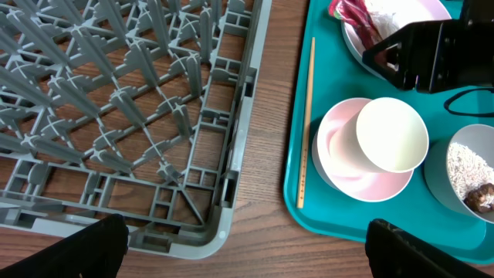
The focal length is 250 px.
Does the white cup sit left of your fingertips? Reply YES or NO.

NO

To sit in the horizontal centre of the image, should the tray at (333, 215) move right or left?

left

On the screen, to get to the white cup, which vertical direction does the tray at (333, 215) need to take?

up

